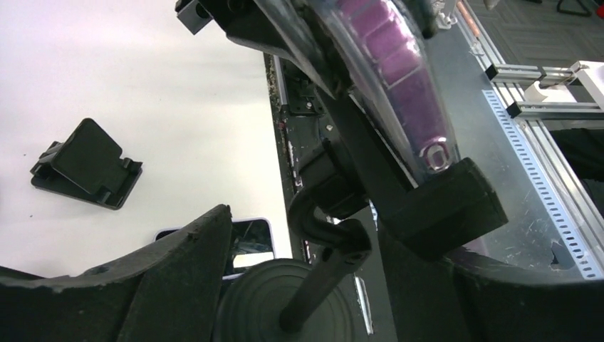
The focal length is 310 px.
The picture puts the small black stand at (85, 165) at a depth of 0.35 m.
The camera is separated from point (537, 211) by 0.55 m.
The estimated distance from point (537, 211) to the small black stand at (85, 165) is 0.71 m.
